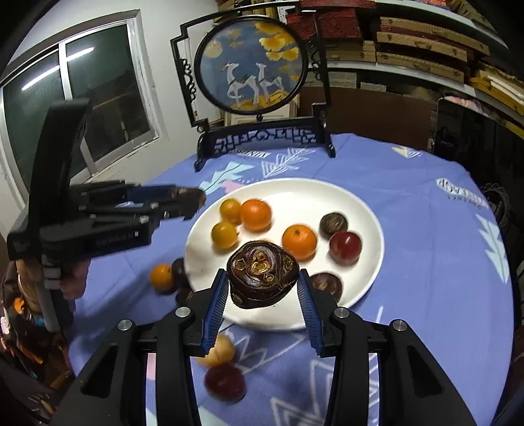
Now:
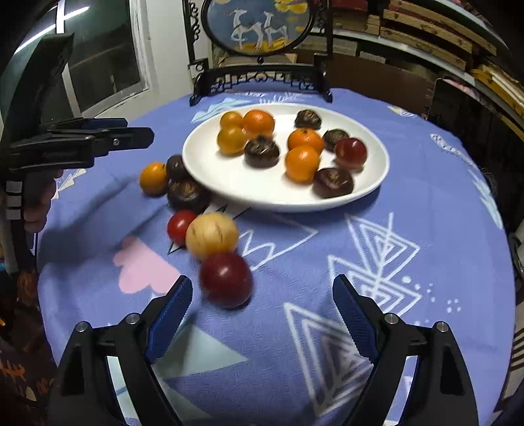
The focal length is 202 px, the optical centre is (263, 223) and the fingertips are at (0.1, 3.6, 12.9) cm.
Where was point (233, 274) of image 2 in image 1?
[229, 384]
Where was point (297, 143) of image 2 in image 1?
[290, 244]
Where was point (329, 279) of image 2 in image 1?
[309, 380]
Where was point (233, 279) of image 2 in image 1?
[229, 387]
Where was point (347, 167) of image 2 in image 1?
[340, 264]
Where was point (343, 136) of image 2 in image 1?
[339, 222]
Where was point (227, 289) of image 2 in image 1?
[225, 392]
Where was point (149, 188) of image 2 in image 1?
[158, 287]
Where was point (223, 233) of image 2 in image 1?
[219, 355]
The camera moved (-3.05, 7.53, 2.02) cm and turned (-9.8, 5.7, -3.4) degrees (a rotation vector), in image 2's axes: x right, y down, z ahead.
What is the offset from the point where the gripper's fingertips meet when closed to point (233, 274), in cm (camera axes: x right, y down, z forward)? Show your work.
Match in image 1: (229, 384)
Lens distortion: too large to triangulate
Depth: about 11.7 cm
Right of the camera = (x - centre x) * depth / focal length = (233 - 263) * 11.7 / 202 = -1.7 cm
Down from the camera = (y - centre y) * depth / focal length = (274 - 223) * 11.7 / 202 = 3.0 cm
Offset = (right, down, depth) - fingertips = (-1.7, 3.0, 11.7) - (0.1, 3.6, 12.9) = (-1.8, -0.6, -1.2) cm
If I closed now, would that point be between the fingertips? yes
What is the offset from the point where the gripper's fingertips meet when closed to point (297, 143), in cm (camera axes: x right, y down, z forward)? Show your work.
Match in image 1: (290, 244)
Lens distortion: too large to triangulate
Depth: about 21.2 cm
Right of the camera: about 3.8 cm
Down from the camera: about -9.0 cm
Offset = (right, down, depth) - fingertips = (3.8, -9.0, 21.2) - (0.1, 3.6, 12.9) = (3.7, -12.6, 8.3) cm
If I closed now, would that point be between the fingertips? no
